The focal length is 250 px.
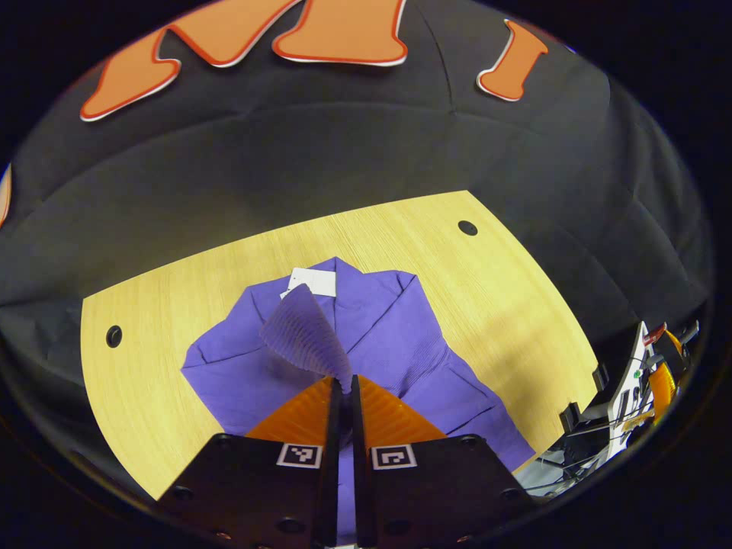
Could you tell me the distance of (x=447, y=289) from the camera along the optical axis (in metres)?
0.49

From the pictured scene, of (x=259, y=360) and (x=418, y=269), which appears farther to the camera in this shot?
(x=418, y=269)

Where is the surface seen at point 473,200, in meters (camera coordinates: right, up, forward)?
(0.350, 0.269, 0.701)

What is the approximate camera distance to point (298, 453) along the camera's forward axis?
57mm

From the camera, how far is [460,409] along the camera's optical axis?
13.27 inches

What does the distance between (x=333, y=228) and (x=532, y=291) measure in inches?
20.69

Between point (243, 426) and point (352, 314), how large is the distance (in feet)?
0.94

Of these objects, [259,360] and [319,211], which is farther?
[319,211]

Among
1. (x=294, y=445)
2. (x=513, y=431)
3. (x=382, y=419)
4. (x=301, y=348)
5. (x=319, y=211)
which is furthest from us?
(x=319, y=211)

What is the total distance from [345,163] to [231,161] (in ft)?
0.65

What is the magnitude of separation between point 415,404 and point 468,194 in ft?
2.31

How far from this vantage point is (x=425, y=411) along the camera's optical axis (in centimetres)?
32.7

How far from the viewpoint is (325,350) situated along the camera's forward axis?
5.58 inches

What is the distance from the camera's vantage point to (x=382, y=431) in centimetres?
8.1

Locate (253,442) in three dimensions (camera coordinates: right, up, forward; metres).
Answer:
(-0.038, -0.067, 0.059)

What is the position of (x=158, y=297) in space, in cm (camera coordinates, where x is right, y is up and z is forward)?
(-43.8, -5.3, 38.0)

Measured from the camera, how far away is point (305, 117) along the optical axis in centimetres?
26.0

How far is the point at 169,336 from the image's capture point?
0.34 meters

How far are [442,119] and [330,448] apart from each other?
19.44 inches

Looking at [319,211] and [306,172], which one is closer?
[306,172]

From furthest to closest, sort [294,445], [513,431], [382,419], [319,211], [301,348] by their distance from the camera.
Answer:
[319,211]
[513,431]
[301,348]
[382,419]
[294,445]

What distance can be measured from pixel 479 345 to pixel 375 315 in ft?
0.71

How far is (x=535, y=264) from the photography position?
574 mm
